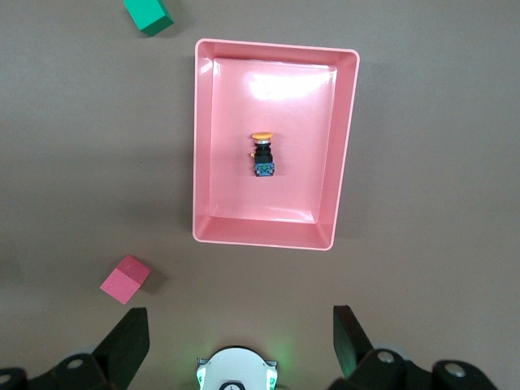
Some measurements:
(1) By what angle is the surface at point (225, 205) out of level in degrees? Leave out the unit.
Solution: 0
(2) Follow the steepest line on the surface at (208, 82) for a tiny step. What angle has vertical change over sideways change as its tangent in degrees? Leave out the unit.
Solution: 84
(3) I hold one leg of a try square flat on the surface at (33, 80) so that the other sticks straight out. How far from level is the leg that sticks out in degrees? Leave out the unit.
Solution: 90
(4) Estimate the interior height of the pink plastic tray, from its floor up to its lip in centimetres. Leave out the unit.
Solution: 9
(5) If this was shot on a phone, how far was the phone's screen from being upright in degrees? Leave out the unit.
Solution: 74
